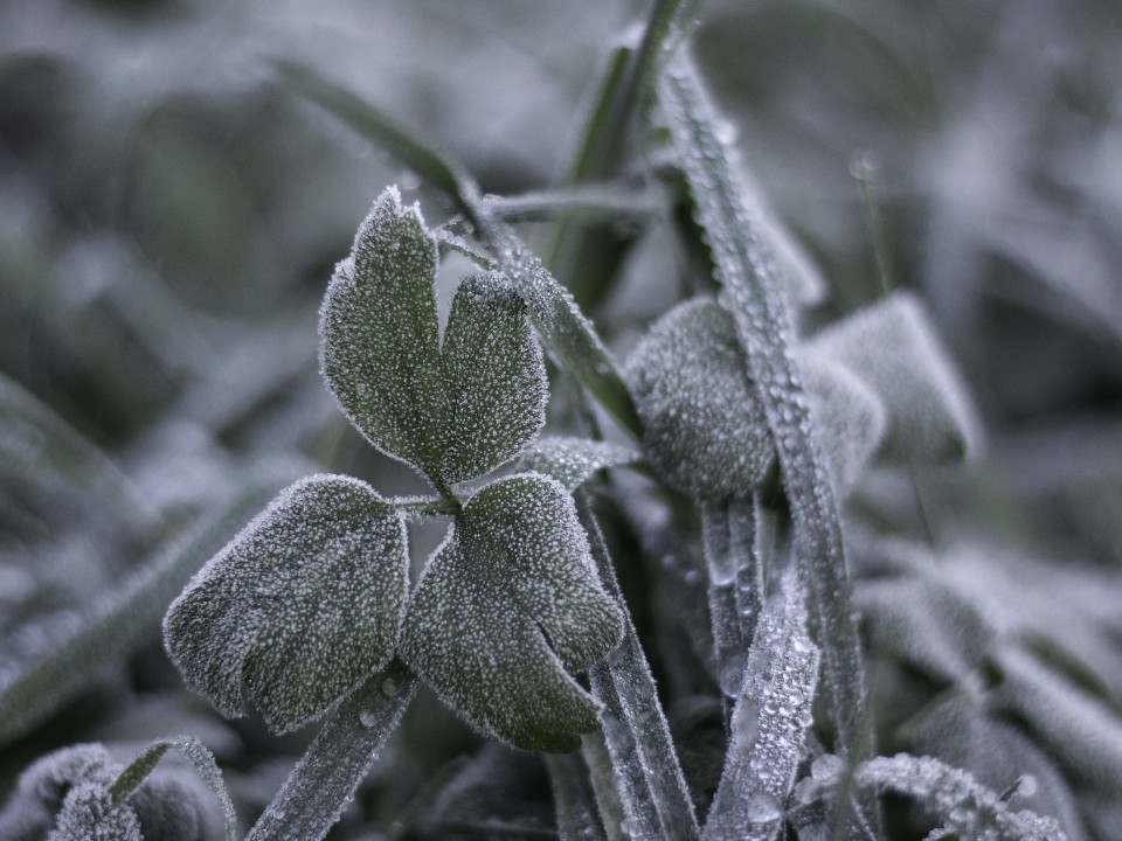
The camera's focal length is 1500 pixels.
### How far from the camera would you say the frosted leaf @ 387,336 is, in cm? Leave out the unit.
10.5

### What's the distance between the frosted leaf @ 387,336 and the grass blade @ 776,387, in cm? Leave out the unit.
3.0

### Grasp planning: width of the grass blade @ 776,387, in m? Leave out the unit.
0.003

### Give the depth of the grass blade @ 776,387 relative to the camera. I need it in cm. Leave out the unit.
11.4

